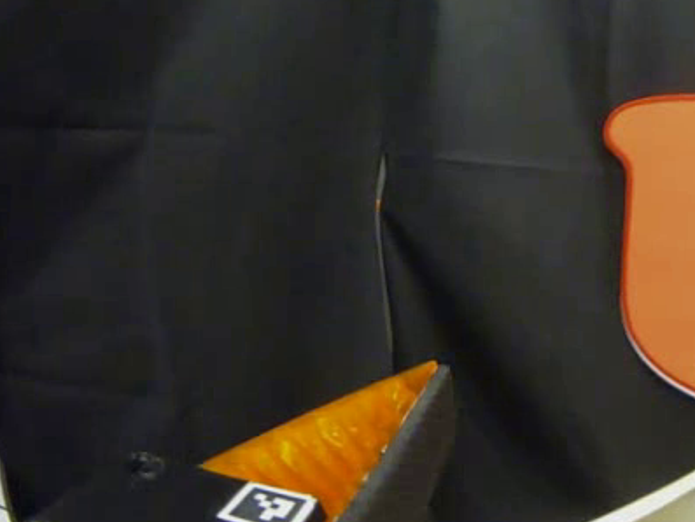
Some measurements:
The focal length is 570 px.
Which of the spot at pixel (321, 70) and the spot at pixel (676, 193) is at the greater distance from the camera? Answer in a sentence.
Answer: My answer is the spot at pixel (321, 70).
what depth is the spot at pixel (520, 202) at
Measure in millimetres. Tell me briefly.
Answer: About 479 mm.
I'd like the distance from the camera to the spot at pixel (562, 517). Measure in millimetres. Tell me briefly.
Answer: Depth: 568 mm.
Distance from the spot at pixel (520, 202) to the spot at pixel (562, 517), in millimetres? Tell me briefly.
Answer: roughly 425 mm
